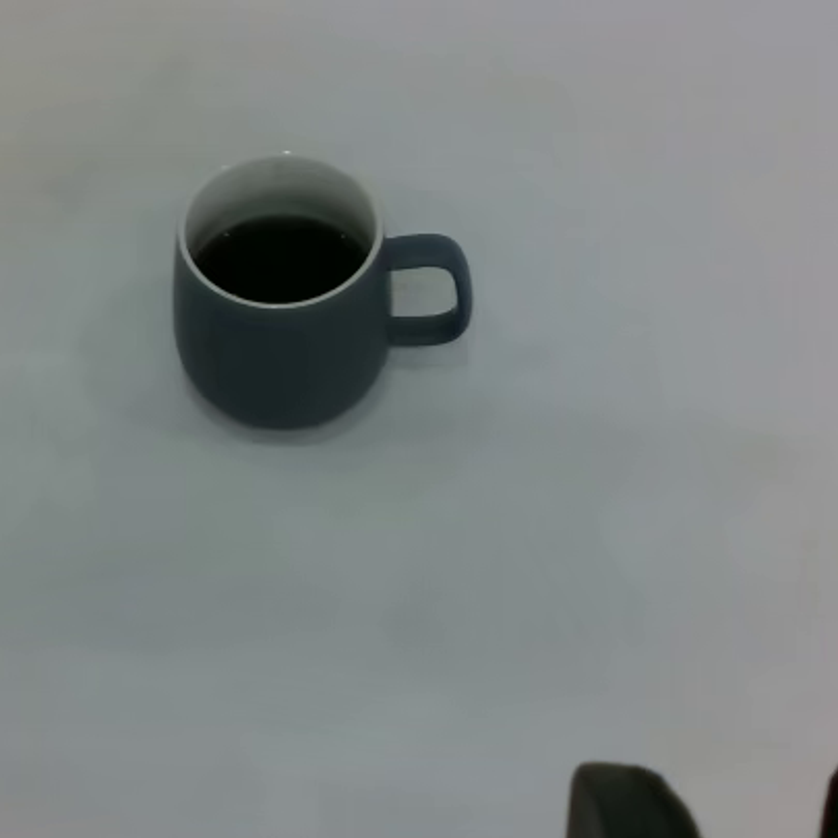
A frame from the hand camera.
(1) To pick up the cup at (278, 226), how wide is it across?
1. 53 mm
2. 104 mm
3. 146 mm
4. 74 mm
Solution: 2
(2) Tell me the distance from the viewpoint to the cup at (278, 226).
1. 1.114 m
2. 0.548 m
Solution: 2
